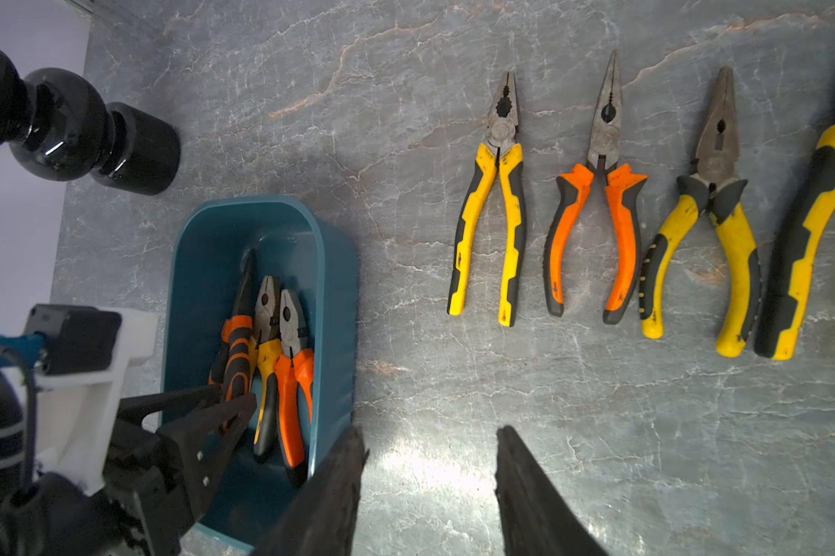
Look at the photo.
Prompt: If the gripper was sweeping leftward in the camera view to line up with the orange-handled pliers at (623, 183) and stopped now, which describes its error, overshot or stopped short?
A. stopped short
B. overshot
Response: B. overshot

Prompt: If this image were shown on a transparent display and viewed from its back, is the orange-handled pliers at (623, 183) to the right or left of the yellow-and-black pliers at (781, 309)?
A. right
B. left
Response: A. right

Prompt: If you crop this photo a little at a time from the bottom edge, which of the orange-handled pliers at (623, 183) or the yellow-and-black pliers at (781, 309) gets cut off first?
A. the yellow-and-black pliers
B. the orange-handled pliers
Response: A. the yellow-and-black pliers

